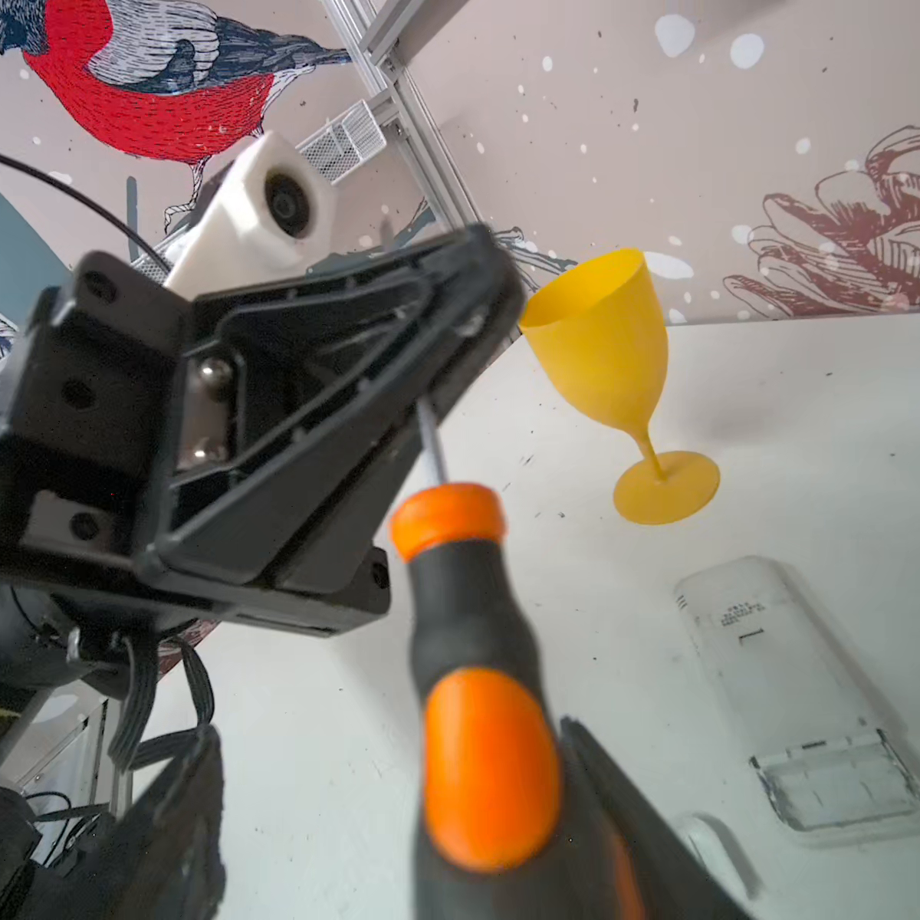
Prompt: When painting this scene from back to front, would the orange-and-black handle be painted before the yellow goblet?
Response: No.

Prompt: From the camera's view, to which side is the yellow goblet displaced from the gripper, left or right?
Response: Right.

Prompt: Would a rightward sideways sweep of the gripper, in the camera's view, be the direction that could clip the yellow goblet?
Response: Yes.

